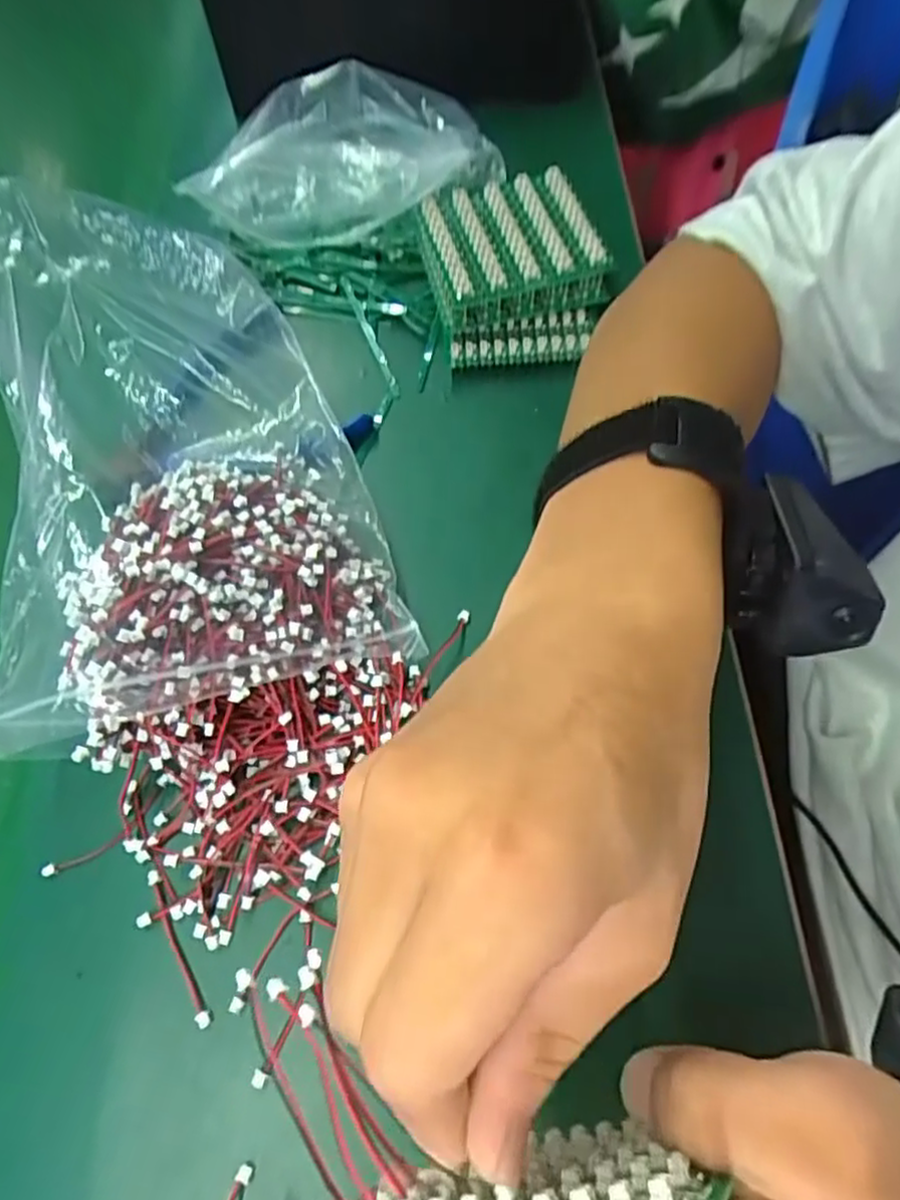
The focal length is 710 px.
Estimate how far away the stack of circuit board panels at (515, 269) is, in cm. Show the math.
Opposite edges: (516, 174), (516, 367)
Real span ≈ 10.4 cm
Span in the image = 367 − 174 = 193 px
Distance = focal length × real span ÷ span in the image = 710 × 10.4 ÷ 193 = 38.3 cm
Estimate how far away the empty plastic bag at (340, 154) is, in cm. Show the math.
Opposite edges: (206, 209), (457, 102)
Real span ≈ 15.6 cm
Span in the image = √((457 − 206)² + (209 − 102)²) = 273 px
Distance = focal length × real span ÷ span in the image = 710 × 15.6 ÷ 273 = 40.6 cm
